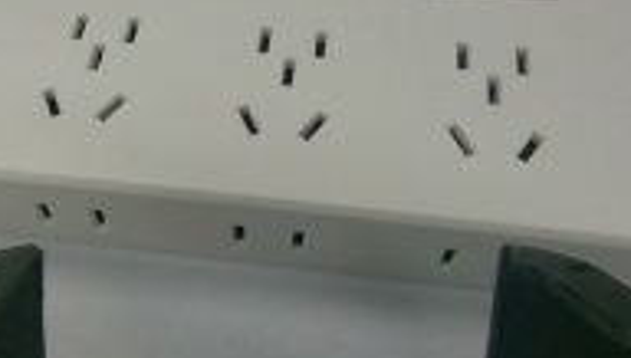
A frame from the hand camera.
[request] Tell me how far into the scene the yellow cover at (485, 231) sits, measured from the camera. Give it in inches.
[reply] I don't see a yellow cover.
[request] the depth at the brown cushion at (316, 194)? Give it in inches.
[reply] There isn't a brown cushion in this view.
